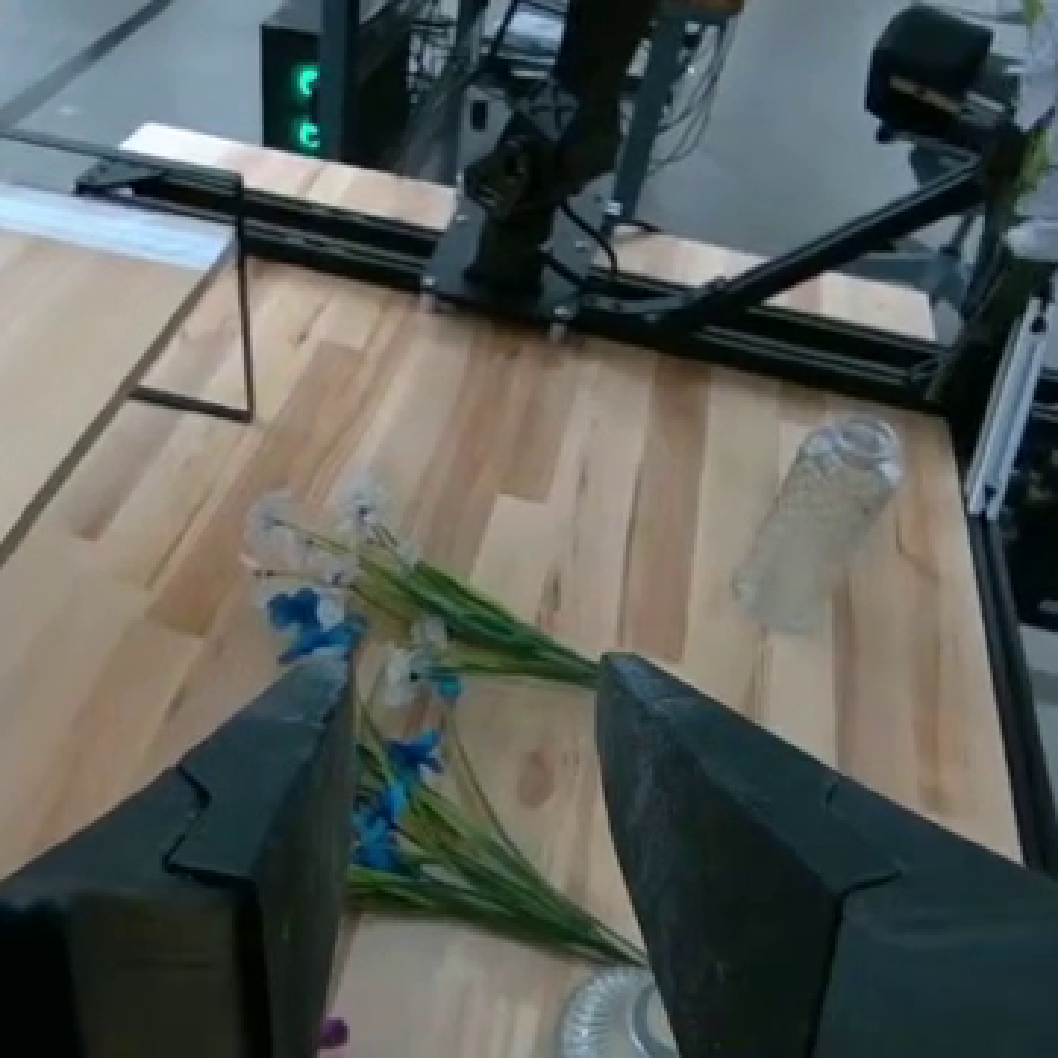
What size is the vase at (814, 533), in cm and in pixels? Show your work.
True span ≈ 13.8 cm
Edges: (768, 627), (872, 419)
Span in the image = √((872 − 768)² + (627 − 419)²) = 233 px
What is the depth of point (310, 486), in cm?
62.4
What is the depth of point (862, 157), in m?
2.89
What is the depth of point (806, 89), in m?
3.21
